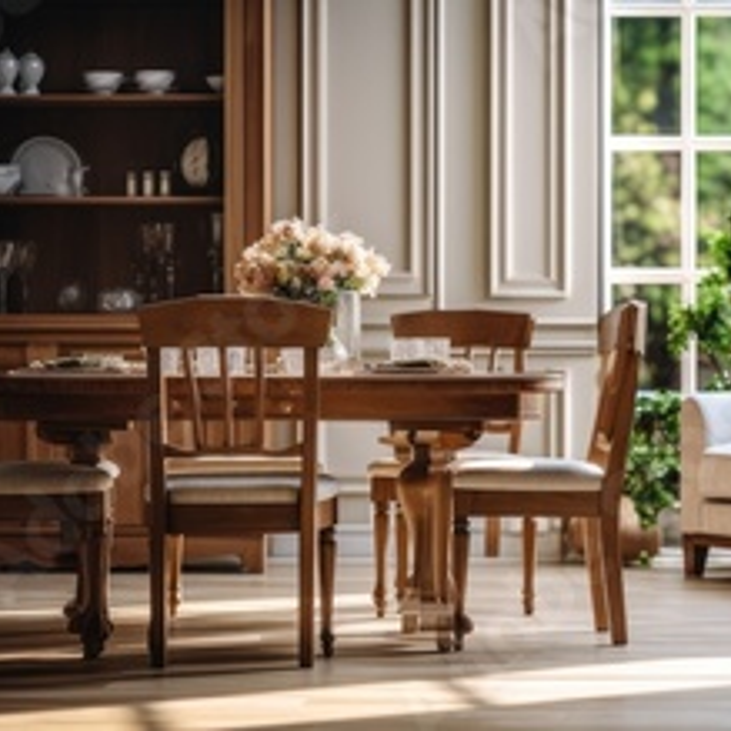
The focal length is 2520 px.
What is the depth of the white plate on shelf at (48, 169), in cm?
855.5
